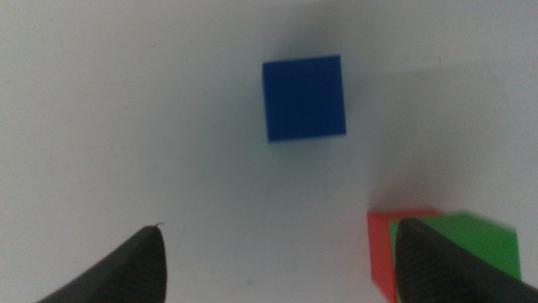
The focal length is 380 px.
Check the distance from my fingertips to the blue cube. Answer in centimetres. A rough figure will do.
13 cm
